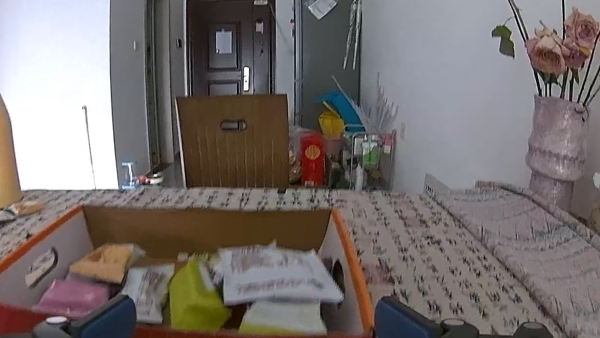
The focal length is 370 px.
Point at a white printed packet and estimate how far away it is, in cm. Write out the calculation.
Location: (254, 273)
Edge pixels: (222, 276), (329, 274)
Apparent size = sqrt((329 - 222)^2 + (276 - 274)^2) = 107 px
True size: about 8.2 cm
Distance from the camera = focal length * true size / apparent size = 370 * 8.2 / 107 = 28.4 cm
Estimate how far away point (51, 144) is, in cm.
273.3
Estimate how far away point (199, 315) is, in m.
0.248
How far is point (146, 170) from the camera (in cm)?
349.1
